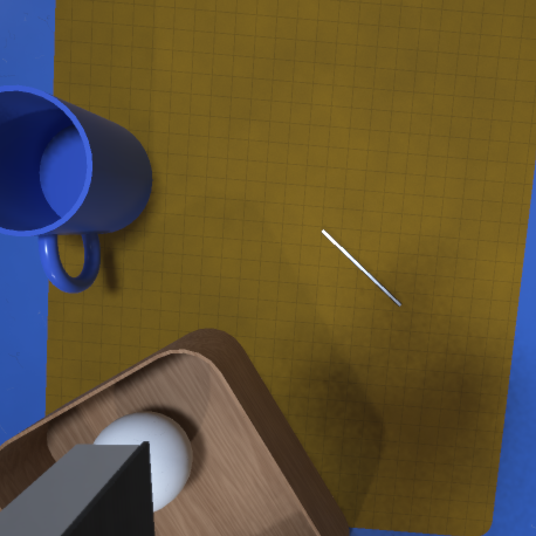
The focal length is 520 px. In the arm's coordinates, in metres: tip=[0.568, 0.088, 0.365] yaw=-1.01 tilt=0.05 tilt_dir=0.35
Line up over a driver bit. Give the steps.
Driver bit: pixel (361, 267)
Spot straight below the gripper: (350, 297)
Gap right in the picture ≈ 0.008 m
Gap up in the picture ≈ 0.022 m
Picture right, in the arm's axes = (cos(yaw), sin(yaw)) = (cos(-1.01), sin(-1.01)) = (0.532, -0.847)
Picture up, in the arm's axes = (-sin(yaw), cos(yaw)) = (0.847, 0.532)
Move = gap right × picture right + gap up × picture up = 0.008 × (0.532, -0.847) + 0.022 × (0.847, 0.532) = (0.023, 0.005) m
Target = tip + move = (0.568, 0.088) + (0.023, 0.005) = (0.591, 0.093) m
Distance to move = √(0.023² + 0.005²) = 0.024 m
Lined up before moving (within 0.02 m)? 0.024 ≥ 0.02, so no
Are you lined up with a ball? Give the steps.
Ball: pixel (163, 449)
Spot straight below the gripper: (350, 297)
Gap right in the picture ≈ -0.118 m
Gap up in the picture ≈ -0.091 m
Picture right, in the arm's axes = (cos(yaw), sin(yaw)) = (cos(-1.01), sin(-1.01)) = (0.532, -0.847)
Picture up, in the arm's axes = (-sin(yaw), cos(yaw)) = (0.847, 0.532)
Move = gap right × picture right + gap up × picture up = -0.118 × (0.532, -0.847) + (-0.091) × (0.847, 0.532) = (-0.140, 0.052) m
Target = tip + move = (0.568, 0.088) + (-0.140, 0.052) = (0.428, 0.140) m
Distance to move = √((-0.140)² + 0.052²) = 0.149 m
Lined up (within 0.02 m)? 0.149 ≥ 0.02, so no
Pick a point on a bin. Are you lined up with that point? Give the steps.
Bin: pixel (226, 455)
Spot straight below the gripper: (350, 297)
Gap right in the picture ≈ -0.091 m
Gap up in the picture ≈ -0.118 m
Picture right, in the arm's axes = (cos(yaw), sin(yaw)) = (cos(-1.01), sin(-1.01)) = (0.532, -0.847)
Picture up, in the arm's axes = (-sin(yaw), cos(yaw)) = (0.847, 0.532)
Move = gap right × picture right + gap up × picture up = -0.091 × (0.532, -0.847) + (-0.118) × (0.847, 0.532) = (-0.148, 0.014) m
Target = tip + move = (0.568, 0.088) + (-0.148, 0.014) = (0.420, 0.102) m
Distance to move = √((-0.148)² + 0.014²) = 0.149 m
Lined up (within 0.02 m)? 0.149 ≥ 0.02, so no
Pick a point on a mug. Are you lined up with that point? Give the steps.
Mug: pixel (52, 173)
Spot straight below the gripper: (350, 297)
Gap right in the picture ≈ -0.209 m
Gap up in the picture ≈ 0.087 m
Picture right, in the arm's axes = (cos(yaw), sin(yaw)) = (cos(-1.01), sin(-1.01)) = (0.532, -0.847)
Picture up, in the arm's axes = (-sin(yaw), cos(yaw)) = (0.847, 0.532)
Move = gap right × picture right + gap up × picture up = -0.209 × (0.532, -0.847) + 0.087 × (0.847, 0.532) = (-0.037, 0.223) m
Target = tip + move = (0.568, 0.088) + (-0.037, 0.223) = (0.531, 0.311) m
Distance to move = √((-0.037)² + 0.223²) = 0.226 m
Lined up (within 0.02 m)? 0.226 ≥ 0.02, so no
